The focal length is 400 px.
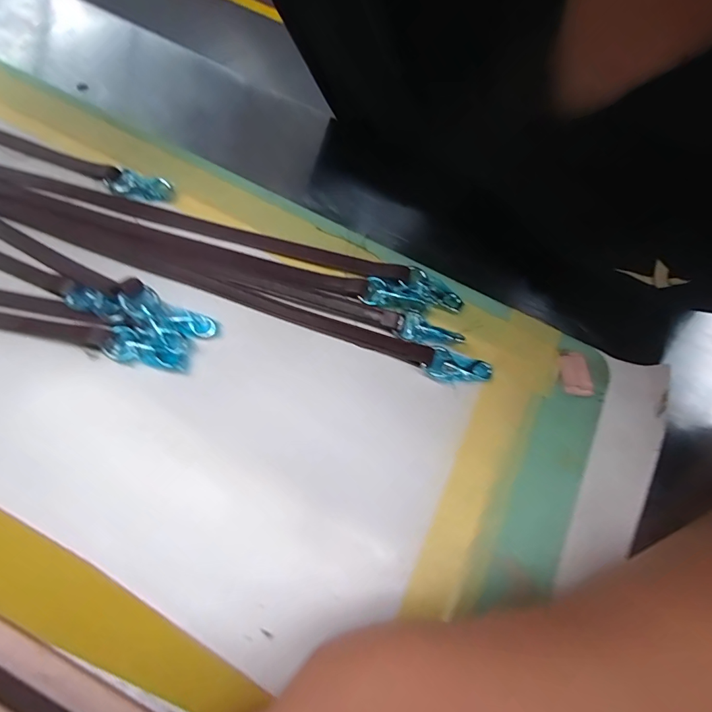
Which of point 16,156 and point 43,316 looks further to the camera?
point 16,156

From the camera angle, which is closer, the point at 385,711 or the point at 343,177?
the point at 385,711

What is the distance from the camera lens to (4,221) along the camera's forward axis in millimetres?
290

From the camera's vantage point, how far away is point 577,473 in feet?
0.873

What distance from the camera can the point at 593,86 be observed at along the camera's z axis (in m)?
0.188

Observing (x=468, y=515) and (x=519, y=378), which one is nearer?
(x=468, y=515)

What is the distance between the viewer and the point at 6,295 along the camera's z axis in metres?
0.271

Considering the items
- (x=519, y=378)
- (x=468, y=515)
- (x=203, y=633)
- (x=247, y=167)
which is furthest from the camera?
(x=247, y=167)

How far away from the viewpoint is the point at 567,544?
247 mm

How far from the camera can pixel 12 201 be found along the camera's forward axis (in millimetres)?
298

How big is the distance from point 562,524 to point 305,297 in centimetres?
22.7

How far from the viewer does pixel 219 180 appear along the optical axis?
0.322m

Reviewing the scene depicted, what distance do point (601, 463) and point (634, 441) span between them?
0.088ft

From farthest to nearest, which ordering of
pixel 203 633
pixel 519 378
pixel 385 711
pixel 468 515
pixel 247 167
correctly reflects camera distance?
pixel 247 167 > pixel 519 378 > pixel 468 515 > pixel 203 633 > pixel 385 711

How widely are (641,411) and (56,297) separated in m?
0.409

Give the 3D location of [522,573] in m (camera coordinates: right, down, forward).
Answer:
(0.099, 0.129, 0.236)

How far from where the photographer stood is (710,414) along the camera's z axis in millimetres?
535

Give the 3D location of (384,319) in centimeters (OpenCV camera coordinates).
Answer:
(2.0, -2.6, 28.5)

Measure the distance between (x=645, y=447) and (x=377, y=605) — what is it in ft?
0.670

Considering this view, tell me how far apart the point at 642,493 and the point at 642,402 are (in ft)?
0.203

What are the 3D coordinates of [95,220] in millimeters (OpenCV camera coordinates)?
(-195, -102, 298)

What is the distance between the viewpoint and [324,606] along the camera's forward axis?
22.6cm

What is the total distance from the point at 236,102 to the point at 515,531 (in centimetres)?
42.1
